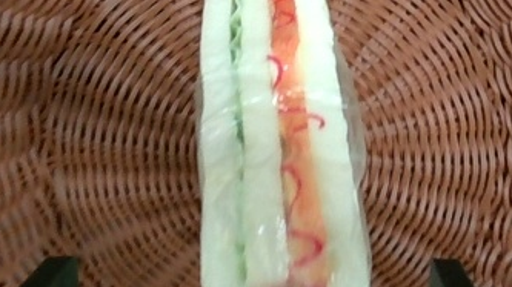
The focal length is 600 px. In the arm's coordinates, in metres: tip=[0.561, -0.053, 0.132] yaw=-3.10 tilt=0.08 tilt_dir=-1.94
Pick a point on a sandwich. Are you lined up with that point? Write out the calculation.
Sandwich: at (275, 148)
Spot straight below the gripper: (260, 248)
Error right in the image ~ 0.005 m
Error up in the image ~ 0.028 m
Image right, in the arm's axes = (cos(yaw), sin(yaw)) = (cos(-3.10), sin(-3.10)) = (-0.999, -0.042)
Image up, in the arm's axes = (-sin(yaw), cos(yaw)) = (0.042, -0.999)
Move = error right * image right + error up * image up = 0.005 * (-0.999, -0.042) + 0.028 * (0.042, -0.999) = (-0.004, -0.028) m
New position = tip + move = (0.561, -0.053) + (-0.004, -0.028) = (0.557, -0.081) m
Length of the move = sqrt((-0.004)**2 + (-0.028)**2) = 0.028 m
Lined up (within 0.02 m)? 0.028 >= 0.02, so no
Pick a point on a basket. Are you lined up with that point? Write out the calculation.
Basket: at (483, 56)
Spot straight below the gripper: (260, 248)
Error right in the image ~ 0.103 m
Error up in the image ~ 0.051 m
Image right, in the arm's axes = (cos(yaw), sin(yaw)) = (cos(-3.10), sin(-3.10)) = (-0.999, -0.042)
Image up, in the arm's axes = (-sin(yaw), cos(yaw)) = (0.042, -0.999)
Move = error right * image right + error up * image up = 0.103 * (-0.999, -0.042) + 0.051 * (0.042, -0.999) = (-0.101, -0.055) m
New position = tip + move = (0.561, -0.053) + (-0.101, -0.055) = (0.460, -0.108) m
Length of the move = sqrt((-0.101)**2 + (-0.055)**2) = 0.115 m
Lined up (within 0.02 m)? 0.115 >= 0.02, so no
